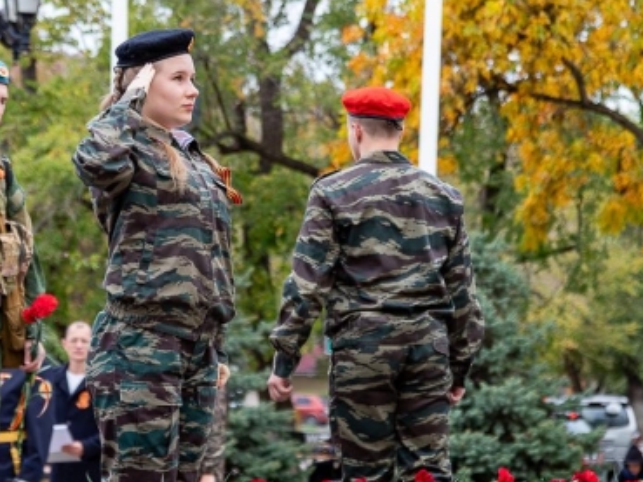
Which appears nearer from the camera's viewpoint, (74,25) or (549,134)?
(549,134)

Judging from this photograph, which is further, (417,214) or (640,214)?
(640,214)

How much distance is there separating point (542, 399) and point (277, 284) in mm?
18908

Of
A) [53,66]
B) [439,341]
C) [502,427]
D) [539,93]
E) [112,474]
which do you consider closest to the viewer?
[112,474]

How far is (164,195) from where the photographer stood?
36.5 ft

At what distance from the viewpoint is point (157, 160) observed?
11138 millimetres

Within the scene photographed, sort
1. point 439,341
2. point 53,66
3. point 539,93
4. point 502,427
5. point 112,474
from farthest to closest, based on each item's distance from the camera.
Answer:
point 53,66
point 539,93
point 502,427
point 439,341
point 112,474

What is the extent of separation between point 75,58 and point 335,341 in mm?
29277

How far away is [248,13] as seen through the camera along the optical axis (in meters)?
41.5

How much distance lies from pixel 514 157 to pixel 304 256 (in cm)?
2875

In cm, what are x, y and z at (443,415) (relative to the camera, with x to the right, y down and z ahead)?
(54, 76, 1307)

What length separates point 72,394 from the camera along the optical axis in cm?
1966

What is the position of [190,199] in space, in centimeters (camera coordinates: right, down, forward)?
(-49, -16, 1123)

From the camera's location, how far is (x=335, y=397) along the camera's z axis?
12.9 metres

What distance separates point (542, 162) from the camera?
34252 mm

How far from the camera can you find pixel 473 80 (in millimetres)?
32323

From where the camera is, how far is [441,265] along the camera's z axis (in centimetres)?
1315

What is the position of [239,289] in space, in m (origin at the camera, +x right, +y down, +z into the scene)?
(-0.97, 0.58, 35.16)

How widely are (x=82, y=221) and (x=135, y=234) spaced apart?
2849cm

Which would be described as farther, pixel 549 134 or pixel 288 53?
pixel 288 53

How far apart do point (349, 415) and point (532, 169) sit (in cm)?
2189

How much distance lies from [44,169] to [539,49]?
8134mm

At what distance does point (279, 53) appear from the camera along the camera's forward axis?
41.8m
